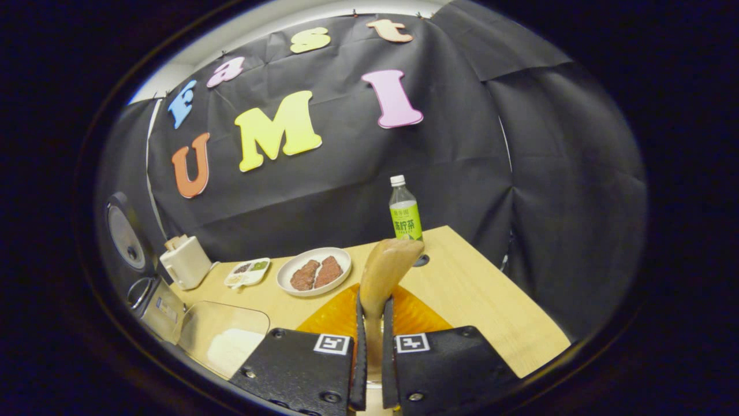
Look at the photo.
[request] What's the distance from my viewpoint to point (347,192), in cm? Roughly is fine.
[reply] About 63cm.
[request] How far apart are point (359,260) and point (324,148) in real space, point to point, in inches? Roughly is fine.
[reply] About 17in.
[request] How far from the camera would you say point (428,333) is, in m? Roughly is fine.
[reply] About 0.06m.
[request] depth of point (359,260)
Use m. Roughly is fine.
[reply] About 0.46m.
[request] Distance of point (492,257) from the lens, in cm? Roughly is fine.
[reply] About 74cm.
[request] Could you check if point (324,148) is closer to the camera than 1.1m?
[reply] Yes.
